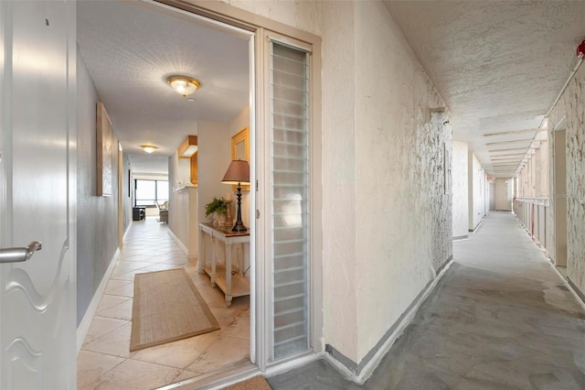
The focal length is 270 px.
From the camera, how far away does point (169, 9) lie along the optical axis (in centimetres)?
135

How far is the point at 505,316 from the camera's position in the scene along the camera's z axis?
2359 millimetres

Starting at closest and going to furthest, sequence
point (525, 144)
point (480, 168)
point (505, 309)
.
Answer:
point (505, 309), point (525, 144), point (480, 168)

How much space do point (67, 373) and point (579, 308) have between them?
3.90 metres

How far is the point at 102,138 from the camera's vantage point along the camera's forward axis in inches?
115

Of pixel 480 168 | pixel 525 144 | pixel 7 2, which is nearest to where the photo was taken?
pixel 7 2

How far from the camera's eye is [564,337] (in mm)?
2023

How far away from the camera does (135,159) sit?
8.45 metres

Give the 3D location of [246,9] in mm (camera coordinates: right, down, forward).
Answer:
(-263, -1053, 1530)

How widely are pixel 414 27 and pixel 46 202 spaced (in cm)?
257

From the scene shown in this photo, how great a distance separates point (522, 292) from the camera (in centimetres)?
293

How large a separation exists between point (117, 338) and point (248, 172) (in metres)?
1.93

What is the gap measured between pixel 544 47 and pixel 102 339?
4.49 meters

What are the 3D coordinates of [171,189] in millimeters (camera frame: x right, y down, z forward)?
(-3488, -145, 7746)

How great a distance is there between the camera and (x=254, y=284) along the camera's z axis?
1620 mm

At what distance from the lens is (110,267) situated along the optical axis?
392 centimetres

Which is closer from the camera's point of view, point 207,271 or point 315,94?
point 315,94

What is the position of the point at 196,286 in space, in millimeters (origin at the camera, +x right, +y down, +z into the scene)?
(-1234, 1175, 3475)

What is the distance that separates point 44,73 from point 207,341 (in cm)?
197

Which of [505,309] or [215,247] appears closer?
[505,309]

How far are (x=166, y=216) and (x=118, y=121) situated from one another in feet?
26.4

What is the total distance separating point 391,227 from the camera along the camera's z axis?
200 cm

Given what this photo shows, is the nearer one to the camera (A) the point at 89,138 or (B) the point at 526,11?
(B) the point at 526,11
